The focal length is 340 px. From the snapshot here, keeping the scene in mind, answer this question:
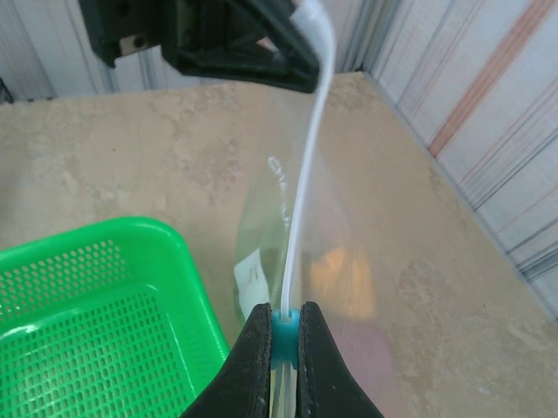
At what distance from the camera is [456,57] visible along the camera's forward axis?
585 mm

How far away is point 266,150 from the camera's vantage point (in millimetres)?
590

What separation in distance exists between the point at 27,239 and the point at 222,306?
0.268 meters

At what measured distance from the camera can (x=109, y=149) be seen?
54.4 cm

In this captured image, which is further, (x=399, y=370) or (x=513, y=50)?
(x=513, y=50)

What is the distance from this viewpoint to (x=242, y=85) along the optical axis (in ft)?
2.250

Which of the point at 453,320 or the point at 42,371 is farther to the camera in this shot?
the point at 453,320

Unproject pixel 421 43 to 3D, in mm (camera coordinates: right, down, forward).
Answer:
(276, -311, 650)

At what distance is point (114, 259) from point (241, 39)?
30.3 centimetres

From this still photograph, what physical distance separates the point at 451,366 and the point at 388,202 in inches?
9.83

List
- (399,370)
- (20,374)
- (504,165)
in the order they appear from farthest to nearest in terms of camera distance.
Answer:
(504,165) → (399,370) → (20,374)

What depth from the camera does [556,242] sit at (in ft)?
1.581

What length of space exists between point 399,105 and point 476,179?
0.239 m

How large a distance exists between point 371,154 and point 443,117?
0.506ft

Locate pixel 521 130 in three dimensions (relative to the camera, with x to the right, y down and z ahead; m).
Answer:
(0.361, -0.113, 0.501)

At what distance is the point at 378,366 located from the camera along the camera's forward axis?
40.7 cm

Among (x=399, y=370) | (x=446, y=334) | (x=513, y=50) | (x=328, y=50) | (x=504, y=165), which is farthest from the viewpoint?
(x=504, y=165)

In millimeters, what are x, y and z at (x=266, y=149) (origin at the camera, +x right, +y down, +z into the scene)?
(-18, -98, 588)

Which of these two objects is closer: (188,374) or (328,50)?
(328,50)

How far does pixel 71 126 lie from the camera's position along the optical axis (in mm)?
561

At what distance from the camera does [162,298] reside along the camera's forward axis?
414mm

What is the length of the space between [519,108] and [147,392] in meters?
0.615

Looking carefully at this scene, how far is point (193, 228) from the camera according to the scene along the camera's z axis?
48.1cm
